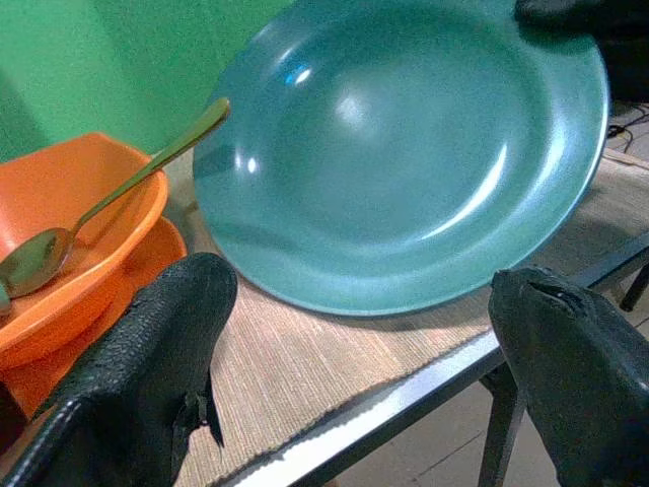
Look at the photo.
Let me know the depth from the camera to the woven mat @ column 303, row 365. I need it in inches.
7.5 in.
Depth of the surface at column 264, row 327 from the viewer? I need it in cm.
20.9 cm from the camera.
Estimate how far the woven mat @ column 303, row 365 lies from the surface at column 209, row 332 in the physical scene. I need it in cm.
Approximately 11.2 cm.
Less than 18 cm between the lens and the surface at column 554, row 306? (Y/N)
Y
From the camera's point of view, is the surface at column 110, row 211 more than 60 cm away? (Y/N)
N
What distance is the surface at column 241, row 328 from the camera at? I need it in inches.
Somewhere near 8.3 in.
